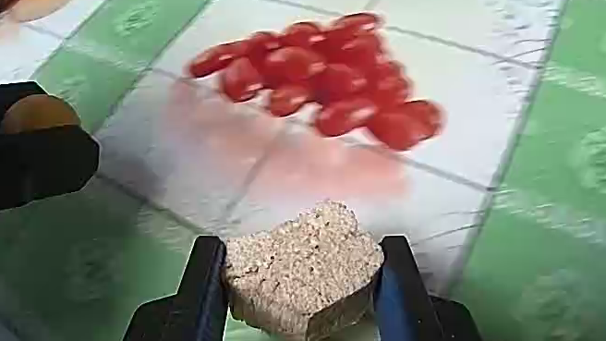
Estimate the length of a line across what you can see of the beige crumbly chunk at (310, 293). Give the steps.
Actual span: about 2.6 cm
Edge pixels: (284, 222), (327, 337)
Span in pixels = sqrt((327 - 284)^2 + (337 - 222)^2) = 123 px
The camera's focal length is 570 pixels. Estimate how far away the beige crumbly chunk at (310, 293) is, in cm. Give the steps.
Distance = focal length * actual span / span in pixels = 570 * 2.6 / 123 = 12.0 cm
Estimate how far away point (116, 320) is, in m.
0.152
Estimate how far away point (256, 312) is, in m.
0.110
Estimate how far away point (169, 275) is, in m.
0.158
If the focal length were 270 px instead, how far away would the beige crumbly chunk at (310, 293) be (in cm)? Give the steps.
Distance = focal length * actual span / span in pixels = 270 * 2.6 / 123 = 5.7 cm
